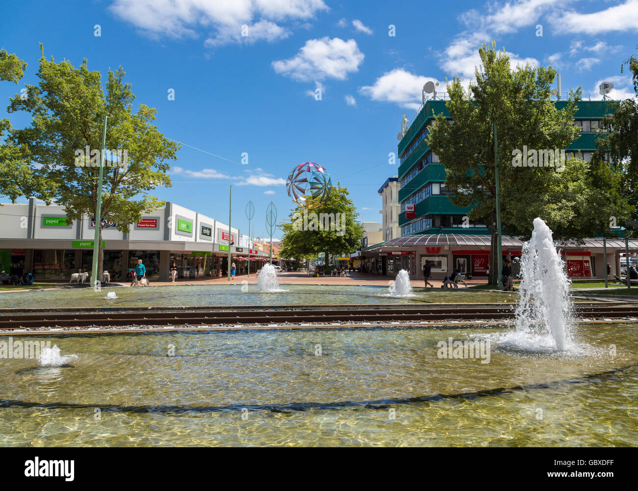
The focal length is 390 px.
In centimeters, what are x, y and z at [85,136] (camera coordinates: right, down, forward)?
(-1695, -788, 2855)

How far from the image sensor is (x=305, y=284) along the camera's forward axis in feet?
107

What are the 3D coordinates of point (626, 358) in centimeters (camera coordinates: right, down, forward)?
(574, 211, 734)

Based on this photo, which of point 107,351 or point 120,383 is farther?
point 107,351

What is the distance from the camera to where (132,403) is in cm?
494

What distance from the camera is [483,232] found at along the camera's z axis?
4822cm

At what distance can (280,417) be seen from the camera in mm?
4504

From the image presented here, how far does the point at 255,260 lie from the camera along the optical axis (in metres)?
78.4

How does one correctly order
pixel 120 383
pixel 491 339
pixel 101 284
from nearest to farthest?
pixel 120 383 → pixel 491 339 → pixel 101 284

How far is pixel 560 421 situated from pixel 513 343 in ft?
15.3

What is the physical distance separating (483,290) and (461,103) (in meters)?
14.2

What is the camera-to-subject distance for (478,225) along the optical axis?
48.9 meters

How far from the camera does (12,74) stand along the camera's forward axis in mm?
25828

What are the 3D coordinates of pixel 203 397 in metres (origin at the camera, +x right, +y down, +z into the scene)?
(-1.52, 2.01, 5.21)

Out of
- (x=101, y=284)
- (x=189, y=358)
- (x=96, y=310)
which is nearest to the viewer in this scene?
(x=189, y=358)

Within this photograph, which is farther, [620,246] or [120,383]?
[620,246]

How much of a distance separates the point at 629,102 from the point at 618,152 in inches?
118

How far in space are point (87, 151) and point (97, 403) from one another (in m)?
28.3

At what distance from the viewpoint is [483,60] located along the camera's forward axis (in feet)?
96.0

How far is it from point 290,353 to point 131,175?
26949 mm

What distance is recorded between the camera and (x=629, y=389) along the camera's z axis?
5.51 meters

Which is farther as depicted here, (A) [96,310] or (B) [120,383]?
(A) [96,310]

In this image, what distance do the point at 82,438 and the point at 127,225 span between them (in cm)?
3159
